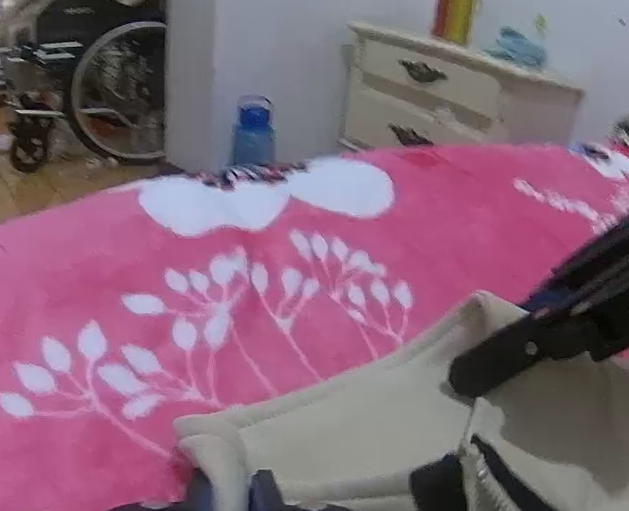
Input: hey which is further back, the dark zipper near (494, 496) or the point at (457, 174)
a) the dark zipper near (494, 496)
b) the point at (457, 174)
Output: b
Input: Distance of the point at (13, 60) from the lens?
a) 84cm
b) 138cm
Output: b
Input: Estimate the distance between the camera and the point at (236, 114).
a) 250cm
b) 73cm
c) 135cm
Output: c
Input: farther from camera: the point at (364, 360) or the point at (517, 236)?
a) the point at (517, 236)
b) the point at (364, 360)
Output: a
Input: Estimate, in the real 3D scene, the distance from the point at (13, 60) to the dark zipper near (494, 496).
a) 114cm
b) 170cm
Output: b
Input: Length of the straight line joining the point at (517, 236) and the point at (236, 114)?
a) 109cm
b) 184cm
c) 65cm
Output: a
